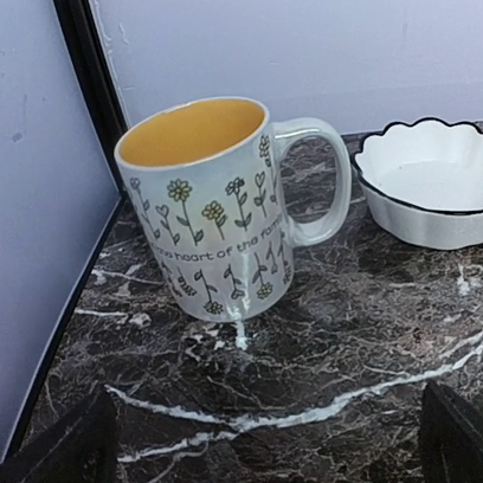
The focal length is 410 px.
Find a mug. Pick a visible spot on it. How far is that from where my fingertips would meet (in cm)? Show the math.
Where the fingertips would meet: pixel (269, 415), depth ≈ 9.2 cm
Mug: pixel (200, 162), depth ≈ 18.3 cm
Forward = object depth − fingertip depth = 18.3 − 9.2 = 9.1 cm
Right of the fingertips ≈ -2.9 cm
Down from the fingertips ≈ -7.1 cm
Total distance = √(forward² + right² + down²) = √(9.1² + (-2.9)² + (-7.1)²) = 11.9 cm
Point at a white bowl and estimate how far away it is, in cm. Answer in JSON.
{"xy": [444, 186], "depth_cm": 31.5}
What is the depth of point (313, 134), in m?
0.226
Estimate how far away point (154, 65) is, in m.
0.446
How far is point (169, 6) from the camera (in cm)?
40.7
